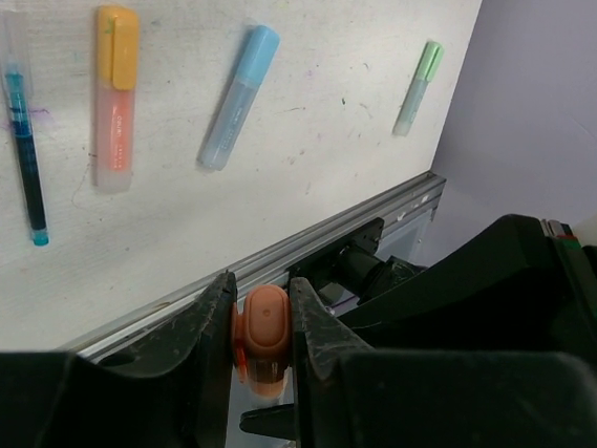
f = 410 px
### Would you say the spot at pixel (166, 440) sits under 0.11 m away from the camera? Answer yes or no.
yes

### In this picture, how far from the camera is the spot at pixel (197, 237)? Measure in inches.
roughly 15.2 in

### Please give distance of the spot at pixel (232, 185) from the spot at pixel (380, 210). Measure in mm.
roughly 319 mm

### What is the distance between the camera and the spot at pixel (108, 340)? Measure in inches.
roughly 14.3 in

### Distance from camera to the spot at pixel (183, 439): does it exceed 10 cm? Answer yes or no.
no

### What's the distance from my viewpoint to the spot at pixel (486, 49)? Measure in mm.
roughly 653 mm

